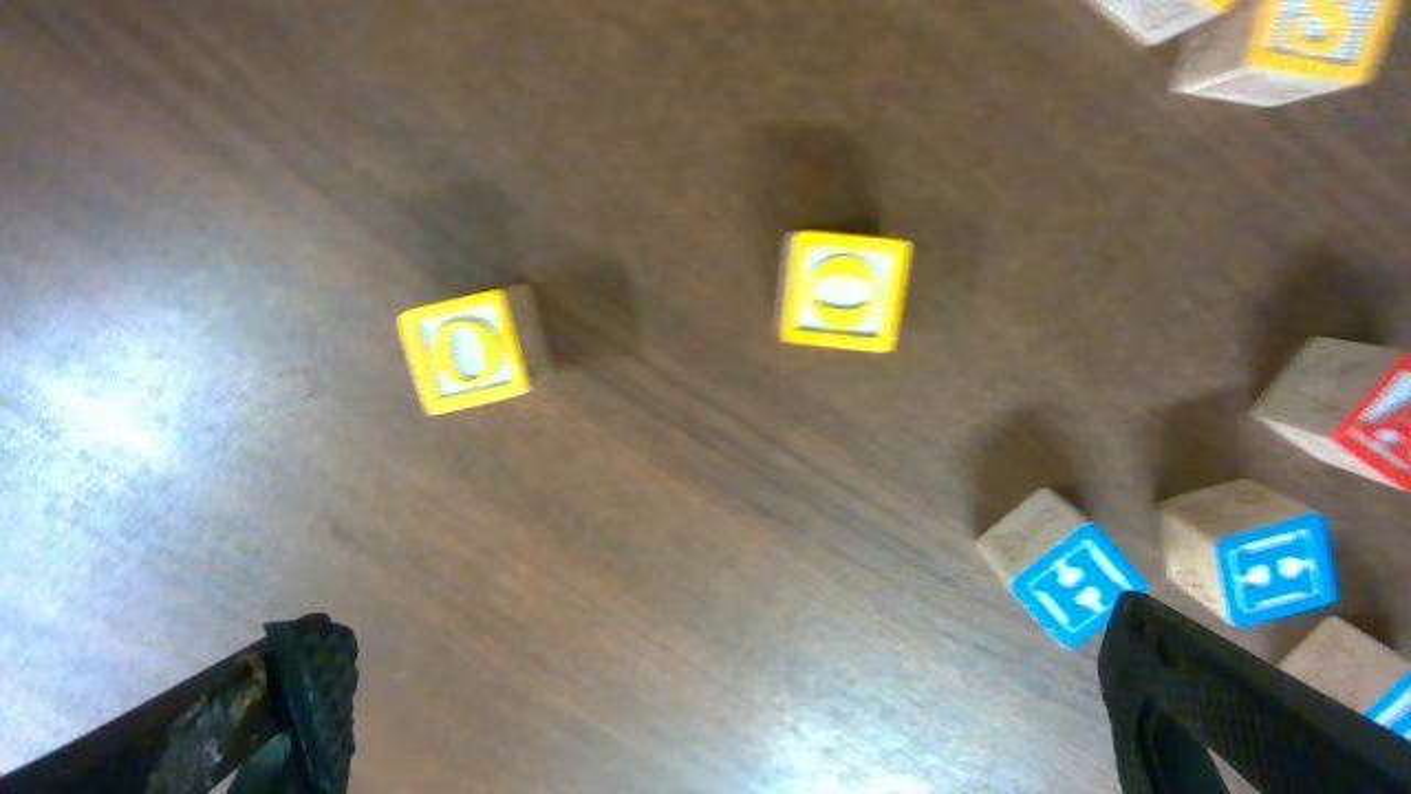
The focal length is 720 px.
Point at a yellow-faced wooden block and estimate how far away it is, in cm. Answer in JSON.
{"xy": [472, 338], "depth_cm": 19.8}
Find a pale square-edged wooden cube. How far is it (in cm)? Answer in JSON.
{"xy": [1286, 51], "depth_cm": 17.5}
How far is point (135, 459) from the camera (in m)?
0.24
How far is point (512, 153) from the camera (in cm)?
21.6
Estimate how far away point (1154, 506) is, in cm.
23.4
